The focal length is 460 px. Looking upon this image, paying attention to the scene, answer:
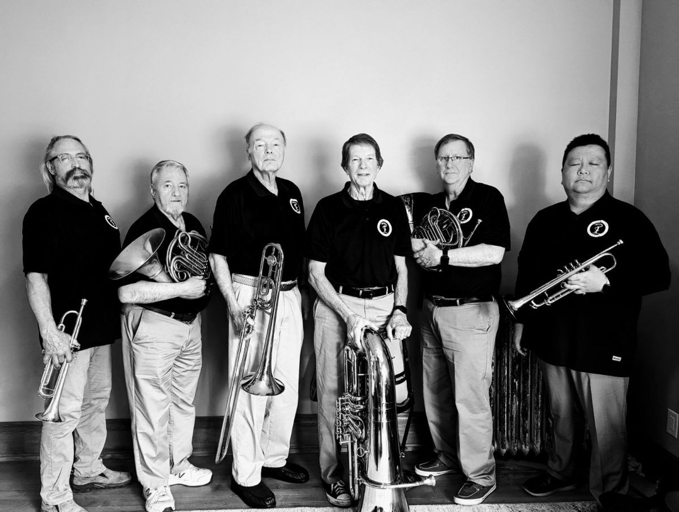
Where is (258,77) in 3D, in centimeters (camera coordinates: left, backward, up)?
(57, -322, 124)

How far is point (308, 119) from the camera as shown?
10.6 feet

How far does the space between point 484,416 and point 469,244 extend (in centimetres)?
102

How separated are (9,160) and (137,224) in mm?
1353

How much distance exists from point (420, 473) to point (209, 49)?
3.16m

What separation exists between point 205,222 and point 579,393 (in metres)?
2.62

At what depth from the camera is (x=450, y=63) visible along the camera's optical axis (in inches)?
128

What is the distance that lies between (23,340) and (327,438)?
228 cm

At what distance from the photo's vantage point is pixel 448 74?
3.24 meters

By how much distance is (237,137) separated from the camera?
325 cm

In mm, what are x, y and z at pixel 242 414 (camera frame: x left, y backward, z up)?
(564, -2678, -922)

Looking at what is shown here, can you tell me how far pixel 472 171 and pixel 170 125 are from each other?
212cm

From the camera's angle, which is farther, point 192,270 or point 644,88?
point 644,88

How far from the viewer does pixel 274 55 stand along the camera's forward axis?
10.5 ft

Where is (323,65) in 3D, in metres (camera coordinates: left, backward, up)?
(0.11, -3.22, 1.33)

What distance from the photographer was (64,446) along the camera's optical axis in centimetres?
250

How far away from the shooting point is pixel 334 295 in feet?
8.55

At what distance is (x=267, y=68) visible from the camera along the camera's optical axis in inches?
127

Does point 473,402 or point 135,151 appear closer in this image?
point 473,402

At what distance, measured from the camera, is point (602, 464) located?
2.51 meters

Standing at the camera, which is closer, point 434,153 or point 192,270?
point 192,270
